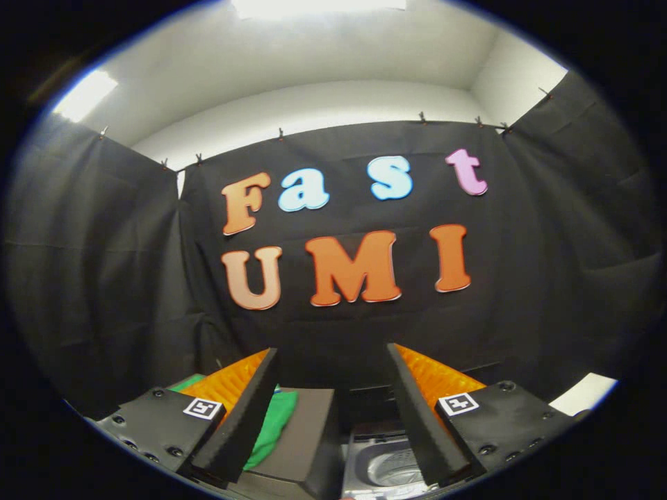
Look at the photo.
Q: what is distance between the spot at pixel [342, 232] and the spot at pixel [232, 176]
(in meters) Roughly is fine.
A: They're about 0.80m apart.
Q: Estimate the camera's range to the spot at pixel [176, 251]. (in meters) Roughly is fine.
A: Its depth is about 1.06m.
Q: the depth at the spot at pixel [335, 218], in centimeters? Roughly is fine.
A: I'd say 103cm.
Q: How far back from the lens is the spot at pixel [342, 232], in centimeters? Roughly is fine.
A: The spot at pixel [342, 232] sits about 100cm away.
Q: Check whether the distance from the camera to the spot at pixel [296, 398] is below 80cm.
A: yes
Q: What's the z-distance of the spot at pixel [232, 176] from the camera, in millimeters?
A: 1209mm from the camera.
